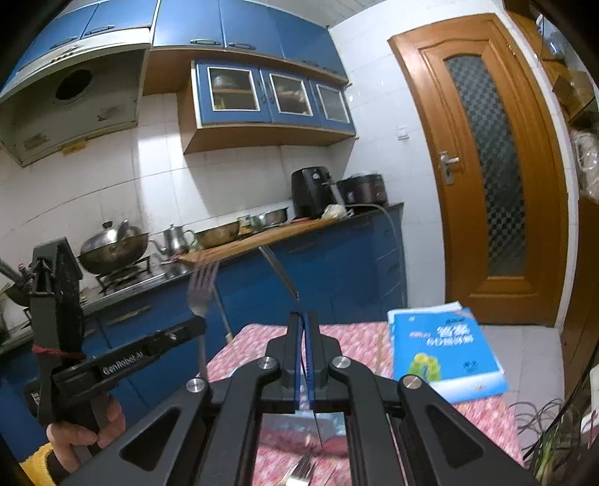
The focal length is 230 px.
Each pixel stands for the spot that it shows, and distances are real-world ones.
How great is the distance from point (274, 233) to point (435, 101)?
1152 millimetres

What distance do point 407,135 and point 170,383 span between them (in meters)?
1.727

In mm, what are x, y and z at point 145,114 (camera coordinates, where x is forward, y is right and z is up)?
(832, -828, 783)

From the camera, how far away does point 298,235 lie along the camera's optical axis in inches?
34.22

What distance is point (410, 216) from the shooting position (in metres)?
1.379

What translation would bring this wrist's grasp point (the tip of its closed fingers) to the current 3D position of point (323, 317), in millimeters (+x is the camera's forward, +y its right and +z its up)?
(856, 102, -216)

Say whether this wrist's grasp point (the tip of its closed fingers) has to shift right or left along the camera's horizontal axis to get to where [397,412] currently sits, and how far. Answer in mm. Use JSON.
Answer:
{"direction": "right", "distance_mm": 32}

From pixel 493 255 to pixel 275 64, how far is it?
163.0 centimetres

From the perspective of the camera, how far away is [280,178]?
55.73 inches

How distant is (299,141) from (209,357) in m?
1.370

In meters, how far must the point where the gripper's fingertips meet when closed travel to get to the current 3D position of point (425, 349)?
0.351

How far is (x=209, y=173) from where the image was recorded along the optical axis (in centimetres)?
112.1

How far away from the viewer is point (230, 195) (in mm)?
1210

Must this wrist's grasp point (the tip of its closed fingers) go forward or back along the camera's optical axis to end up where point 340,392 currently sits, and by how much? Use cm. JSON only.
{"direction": "back", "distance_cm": 6.0}

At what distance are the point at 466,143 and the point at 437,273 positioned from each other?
0.856 meters

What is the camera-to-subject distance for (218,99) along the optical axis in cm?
81.1

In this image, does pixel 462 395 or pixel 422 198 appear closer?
pixel 462 395

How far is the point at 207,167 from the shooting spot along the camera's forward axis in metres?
1.111

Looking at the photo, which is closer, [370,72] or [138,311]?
[138,311]

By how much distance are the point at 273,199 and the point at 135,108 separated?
3.224 feet

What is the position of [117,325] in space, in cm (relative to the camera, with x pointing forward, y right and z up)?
(47.0, -50.6, -18.0)

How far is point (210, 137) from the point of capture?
92.0cm

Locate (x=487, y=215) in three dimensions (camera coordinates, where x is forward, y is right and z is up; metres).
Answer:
(0.923, 1.014, 0.240)

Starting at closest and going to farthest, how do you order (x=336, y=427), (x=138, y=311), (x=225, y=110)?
(x=336, y=427)
(x=138, y=311)
(x=225, y=110)

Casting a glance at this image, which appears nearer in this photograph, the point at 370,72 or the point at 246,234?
the point at 246,234

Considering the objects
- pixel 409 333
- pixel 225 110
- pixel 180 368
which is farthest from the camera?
pixel 225 110

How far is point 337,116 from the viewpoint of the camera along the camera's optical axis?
4.285 feet
